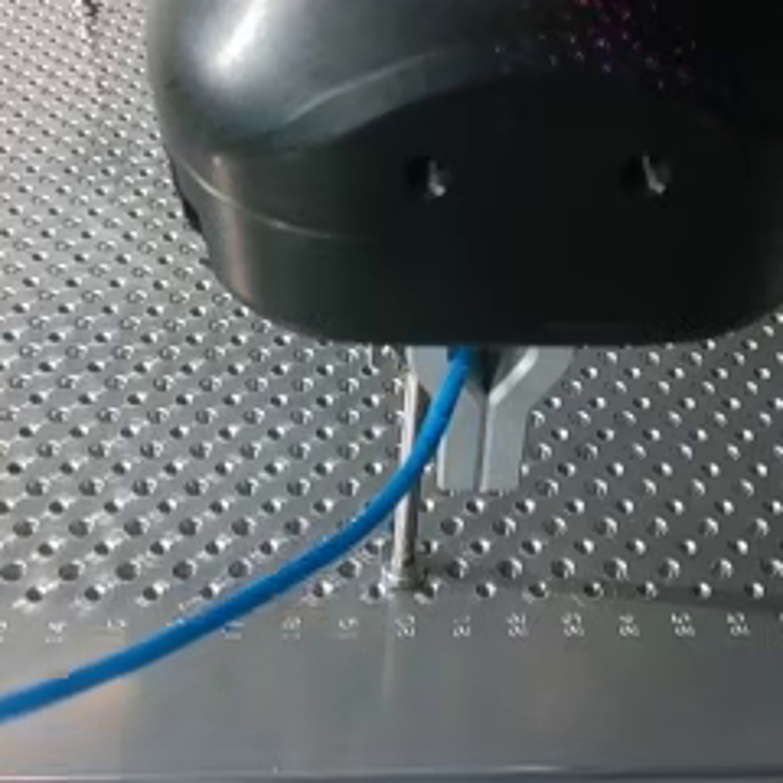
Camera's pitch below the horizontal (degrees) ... 43 deg
